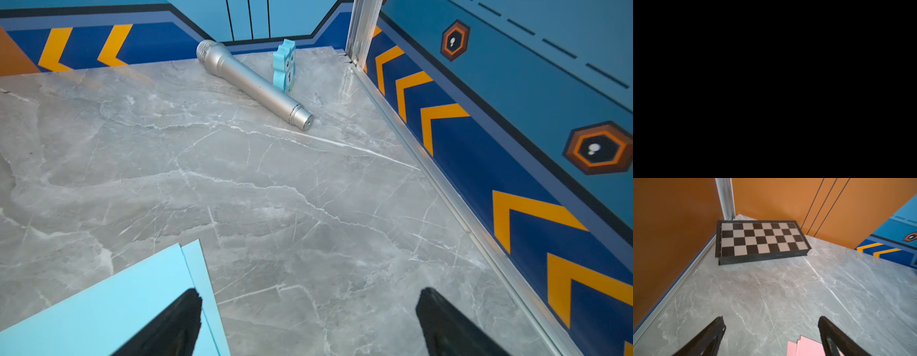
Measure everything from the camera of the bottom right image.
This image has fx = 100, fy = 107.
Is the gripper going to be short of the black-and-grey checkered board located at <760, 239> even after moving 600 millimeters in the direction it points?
No
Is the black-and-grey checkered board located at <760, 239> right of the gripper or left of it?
From what I can see, left.
